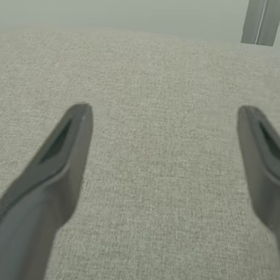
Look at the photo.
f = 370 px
Seen from the camera, which is farther off, the spot at pixel 49,213 or the spot at pixel 133,93? Tell me briefly.
The spot at pixel 133,93, by depth.

Seen from the camera, which is farther off, the spot at pixel 68,34 or the spot at pixel 78,238? Tell me briefly.
The spot at pixel 68,34, by depth.

Seen from the camera, which is farther off, the spot at pixel 75,243 or the spot at pixel 141,16? Tell me briefly.
The spot at pixel 141,16, by depth.

Need depth of the spot at pixel 250,234 from the camera. (Unit: m) Answer in a sentence.
The spot at pixel 250,234 sits about 0.236 metres away.

I want to know how far the spot at pixel 78,238 is from the spot at pixel 133,93. (Unit: m) Tell me briefly.
Roughly 0.161 metres in a straight line.

